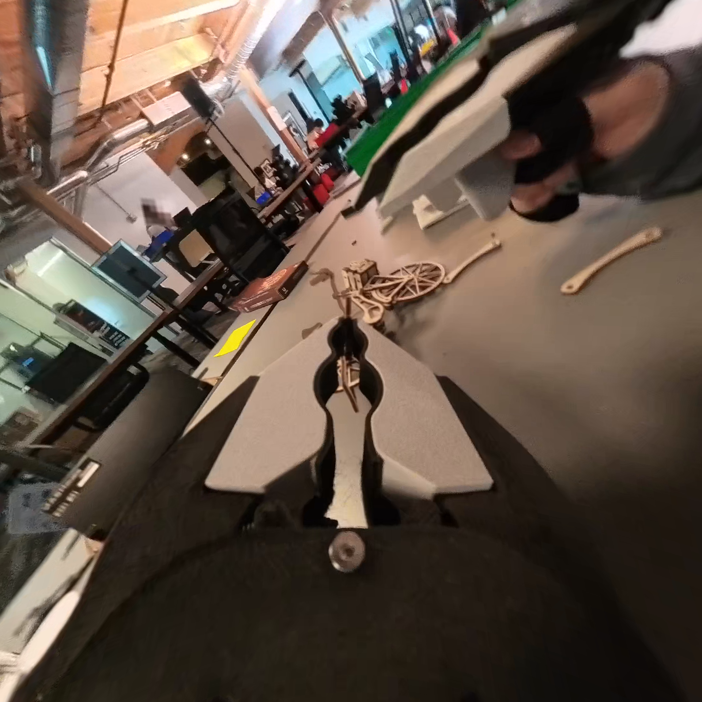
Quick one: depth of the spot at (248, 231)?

2.18 m

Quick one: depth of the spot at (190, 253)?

2.49 m

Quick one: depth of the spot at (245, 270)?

2.18 m

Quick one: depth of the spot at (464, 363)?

0.19 m

